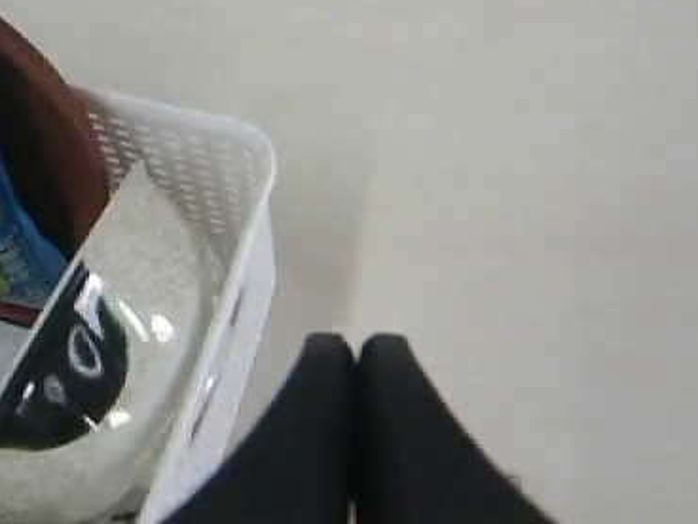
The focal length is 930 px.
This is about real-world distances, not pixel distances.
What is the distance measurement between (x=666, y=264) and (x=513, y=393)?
0.270ft

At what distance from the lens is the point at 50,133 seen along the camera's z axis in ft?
1.027

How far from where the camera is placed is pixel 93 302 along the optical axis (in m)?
0.264

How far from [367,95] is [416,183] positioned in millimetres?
50

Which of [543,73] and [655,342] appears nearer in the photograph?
[655,342]

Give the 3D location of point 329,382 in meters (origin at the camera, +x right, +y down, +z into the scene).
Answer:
(-0.002, 0.013, 0.102)

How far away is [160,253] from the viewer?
281mm

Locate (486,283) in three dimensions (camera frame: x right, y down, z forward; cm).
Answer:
(5.5, 0.8, 37.6)

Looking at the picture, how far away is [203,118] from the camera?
0.308m

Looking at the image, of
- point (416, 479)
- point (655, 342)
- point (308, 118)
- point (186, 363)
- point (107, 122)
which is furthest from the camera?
point (308, 118)

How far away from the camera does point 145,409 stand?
0.274 m

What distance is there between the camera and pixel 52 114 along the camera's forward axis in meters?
0.304

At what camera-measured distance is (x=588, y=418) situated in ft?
1.160

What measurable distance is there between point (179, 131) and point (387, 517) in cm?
25.2

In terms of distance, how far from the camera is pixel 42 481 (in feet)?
0.871

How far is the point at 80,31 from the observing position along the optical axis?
1.436 ft

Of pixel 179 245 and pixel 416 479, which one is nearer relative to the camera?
pixel 416 479

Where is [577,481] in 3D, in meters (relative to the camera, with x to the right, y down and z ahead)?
(0.081, 0.077, 0.345)

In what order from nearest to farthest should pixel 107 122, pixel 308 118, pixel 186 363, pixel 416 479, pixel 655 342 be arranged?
pixel 416 479 < pixel 186 363 < pixel 107 122 < pixel 655 342 < pixel 308 118

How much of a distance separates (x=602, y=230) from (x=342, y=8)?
0.524 feet

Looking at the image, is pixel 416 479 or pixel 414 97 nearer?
pixel 416 479

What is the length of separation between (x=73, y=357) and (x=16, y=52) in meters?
0.099

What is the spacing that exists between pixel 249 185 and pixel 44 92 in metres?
0.074
